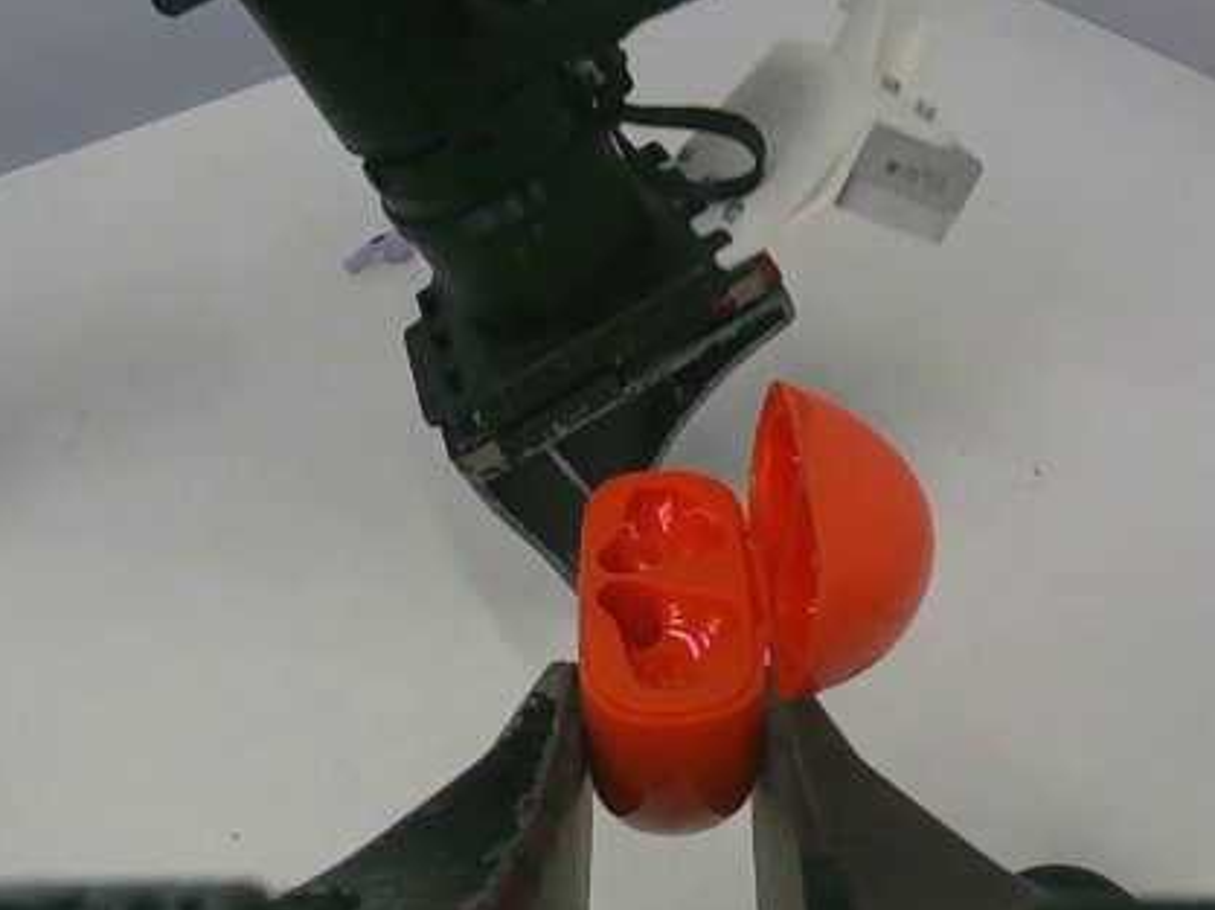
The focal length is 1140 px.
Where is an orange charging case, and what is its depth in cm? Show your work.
Location: (716, 606)
Edge pixels: (587, 735), (873, 433)
Apparent size = √((873 − 587)² + (735 − 433)²) = 416 px
True size ≈ 4.6 cm
Depth = focal length × true size / apparent size = 1140 × 4.6 / 416 = 12.6 cm
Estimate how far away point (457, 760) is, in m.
0.358
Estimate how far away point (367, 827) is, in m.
0.344
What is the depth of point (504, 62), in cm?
24.0
